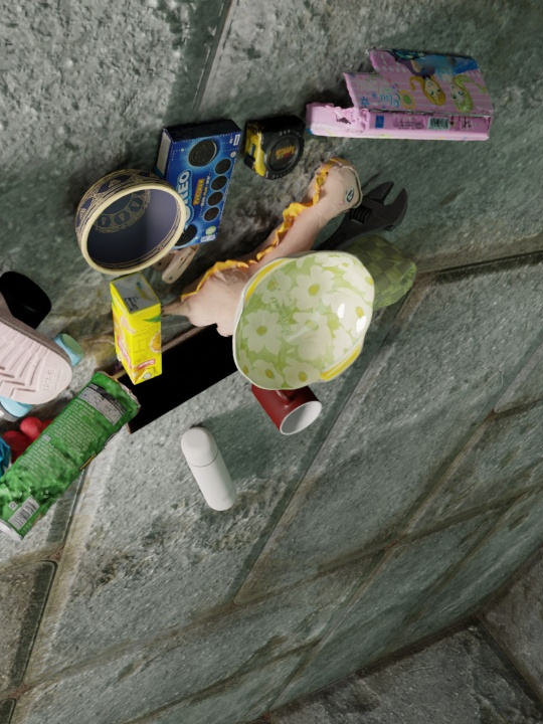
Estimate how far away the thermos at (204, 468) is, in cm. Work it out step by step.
Edges: (190, 428), (227, 509)
Physical size across the line of sight: about 14.1 cm
Size in pixels = sqrt((227 - 190)^2 + (509 - 428)^2) = 89 px
Focal length: about 920 px
Depth = focal length * physical size / size in pixels = 920 * 14.1 / 89 = 145.8 cm
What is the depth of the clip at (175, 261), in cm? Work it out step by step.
Edges: (198, 245), (162, 281)
Physical size across the line of sight: about 5.8 cm
Size in pixels = sqrt((198 - 162)^2 + (281 - 245)^2) = 51 px
Depth = focal length * physical size / size in pixels = 920 * 5.8 / 51 = 104.6 cm
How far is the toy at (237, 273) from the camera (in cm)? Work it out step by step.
Edges: (193, 325), (359, 176)
Physical size across the line of sight: about 26.4 cm
Size in pixels = sqrt((359 - 193)^2 + (325 - 176)^2) = 223 px
Depth = focal length * physical size / size in pixels = 920 * 26.4 / 223 = 108.9 cm
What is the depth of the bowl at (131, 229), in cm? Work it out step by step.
Edges: (75, 219), (187, 219)
Physical size across the line of sight: about 11.3 cm
Size in pixels = 187 - 75 = 112 px
Depth = focal length * physical size / size in pixels = 920 * 11.3 / 112 = 92.8 cm
